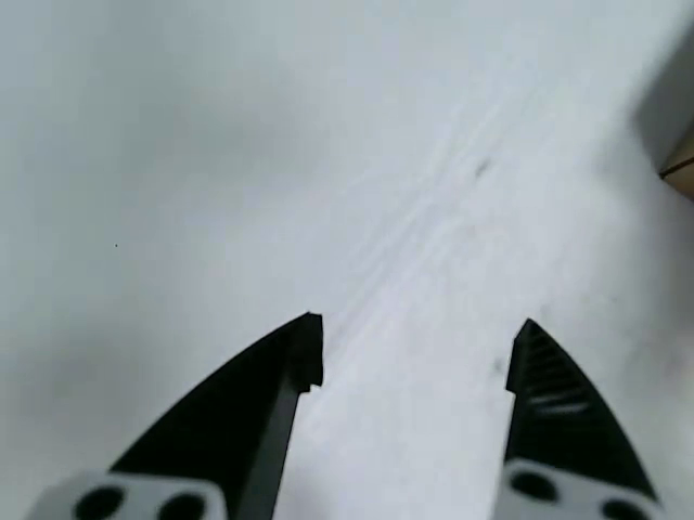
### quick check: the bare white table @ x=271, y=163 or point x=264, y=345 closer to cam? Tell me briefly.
Point x=264, y=345, by the look of it.

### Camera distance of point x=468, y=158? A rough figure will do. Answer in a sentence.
The camera is 273 millimetres from point x=468, y=158.

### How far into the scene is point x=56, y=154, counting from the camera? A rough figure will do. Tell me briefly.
Looks like 268 millimetres.

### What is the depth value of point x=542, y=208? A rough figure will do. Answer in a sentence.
I'd estimate 271 millimetres.

